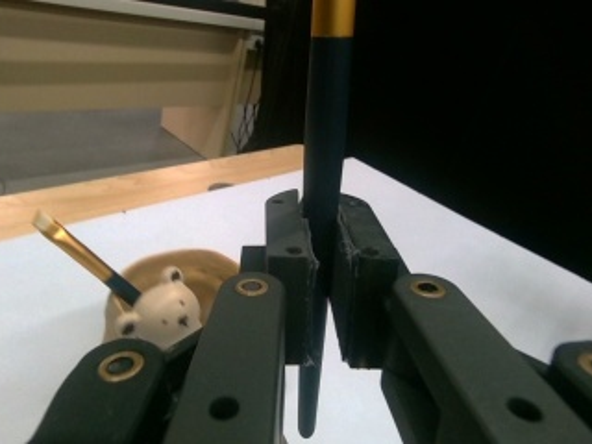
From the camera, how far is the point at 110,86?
4.866ft

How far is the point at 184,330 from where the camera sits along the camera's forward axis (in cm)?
16.3

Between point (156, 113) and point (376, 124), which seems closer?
point (376, 124)

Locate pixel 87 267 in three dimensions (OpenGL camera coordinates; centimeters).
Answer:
(-9.3, -2.0, -17.3)

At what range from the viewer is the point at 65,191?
414 millimetres

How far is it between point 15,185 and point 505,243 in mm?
1702

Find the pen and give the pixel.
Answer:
[324,185]

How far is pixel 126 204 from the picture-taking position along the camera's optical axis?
1.393 ft

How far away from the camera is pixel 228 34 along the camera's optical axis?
172.5 cm

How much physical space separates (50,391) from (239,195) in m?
0.29

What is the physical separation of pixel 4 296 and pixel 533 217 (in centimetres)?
116.3

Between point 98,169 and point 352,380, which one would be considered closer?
point 352,380

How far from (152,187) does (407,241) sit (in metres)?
0.30

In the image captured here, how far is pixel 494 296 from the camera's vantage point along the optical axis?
0.42 m

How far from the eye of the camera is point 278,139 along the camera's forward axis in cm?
158.1

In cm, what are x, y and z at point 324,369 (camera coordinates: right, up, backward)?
(2.0, -10.4, -28.4)

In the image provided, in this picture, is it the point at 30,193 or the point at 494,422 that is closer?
the point at 494,422

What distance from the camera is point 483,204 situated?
45.66 inches
